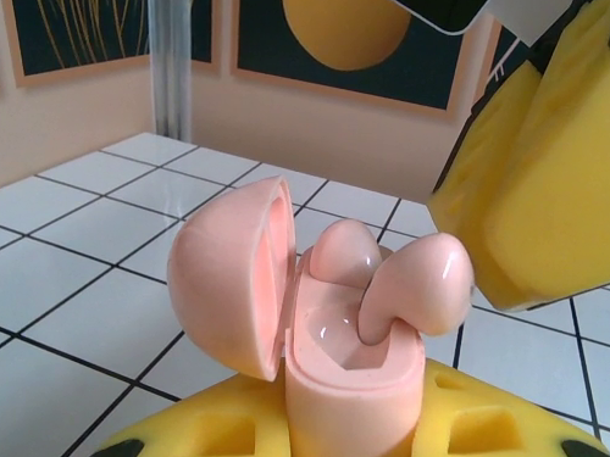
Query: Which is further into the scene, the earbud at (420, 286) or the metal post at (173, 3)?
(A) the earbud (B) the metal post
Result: (B)
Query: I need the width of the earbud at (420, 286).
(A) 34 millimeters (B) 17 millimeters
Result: (B)
